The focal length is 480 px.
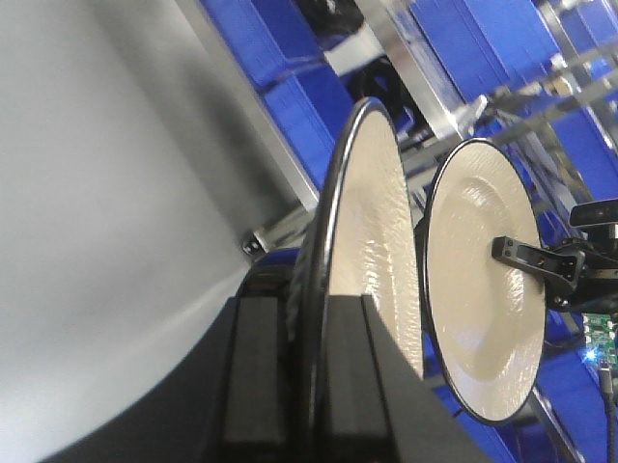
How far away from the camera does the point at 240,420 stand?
0.246ft

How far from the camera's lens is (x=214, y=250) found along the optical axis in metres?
1.63

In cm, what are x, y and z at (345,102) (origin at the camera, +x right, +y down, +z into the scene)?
(15.5, -37.4, 167.0)

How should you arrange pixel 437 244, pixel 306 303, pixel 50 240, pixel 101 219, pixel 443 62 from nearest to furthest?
1. pixel 306 303
2. pixel 437 244
3. pixel 50 240
4. pixel 101 219
5. pixel 443 62

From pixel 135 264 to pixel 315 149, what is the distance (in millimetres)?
646

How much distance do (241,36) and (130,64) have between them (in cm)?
47.3

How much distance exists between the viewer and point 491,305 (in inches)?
16.67

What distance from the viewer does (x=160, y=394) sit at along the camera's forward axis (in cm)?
7.7

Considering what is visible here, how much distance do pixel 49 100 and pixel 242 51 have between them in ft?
1.91

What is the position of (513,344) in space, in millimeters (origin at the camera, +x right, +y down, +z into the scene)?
(187, 120, 424)

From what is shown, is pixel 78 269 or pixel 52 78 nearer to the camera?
pixel 78 269

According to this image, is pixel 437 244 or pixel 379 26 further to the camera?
pixel 379 26

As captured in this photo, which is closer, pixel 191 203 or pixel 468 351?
pixel 468 351

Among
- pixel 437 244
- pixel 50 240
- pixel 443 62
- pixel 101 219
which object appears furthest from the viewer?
pixel 443 62

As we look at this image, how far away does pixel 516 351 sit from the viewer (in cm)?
42.2

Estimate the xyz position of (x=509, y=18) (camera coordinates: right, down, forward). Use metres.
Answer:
(0.656, -0.602, 1.517)

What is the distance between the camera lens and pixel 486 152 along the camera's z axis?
15.77 inches

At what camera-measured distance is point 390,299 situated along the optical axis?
24.2cm

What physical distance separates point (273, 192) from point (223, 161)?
0.28 m

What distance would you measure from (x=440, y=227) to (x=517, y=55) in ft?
4.60

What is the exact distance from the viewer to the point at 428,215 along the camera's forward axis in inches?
13.95

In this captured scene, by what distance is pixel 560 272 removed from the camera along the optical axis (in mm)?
441
